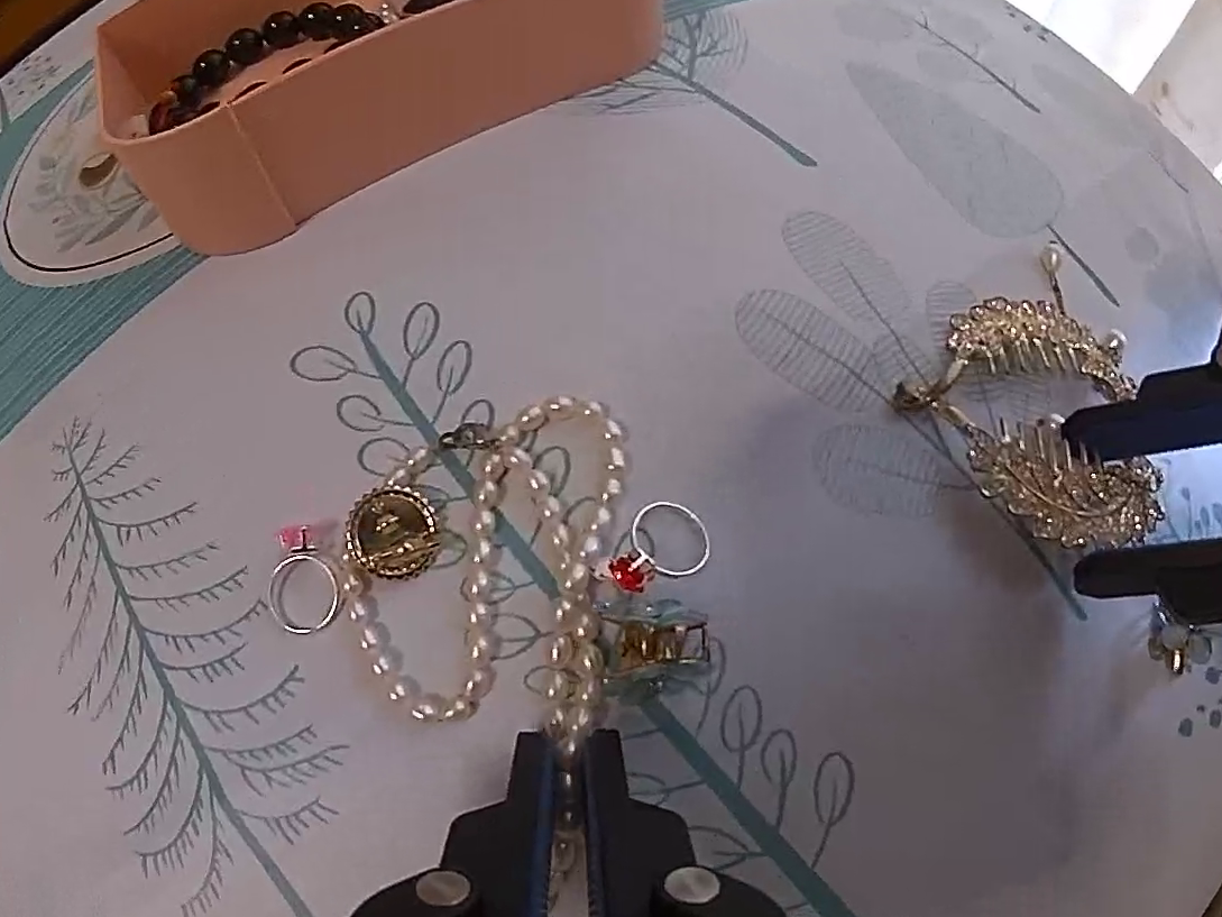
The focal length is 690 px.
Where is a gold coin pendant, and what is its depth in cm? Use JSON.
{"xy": [389, 534], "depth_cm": 13.9}
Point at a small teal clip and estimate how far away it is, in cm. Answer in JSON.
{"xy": [657, 644], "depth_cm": 12.4}
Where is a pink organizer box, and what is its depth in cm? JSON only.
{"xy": [410, 72], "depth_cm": 14.1}
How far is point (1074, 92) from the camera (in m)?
0.177
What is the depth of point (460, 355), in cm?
15.2
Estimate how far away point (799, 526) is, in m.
0.138
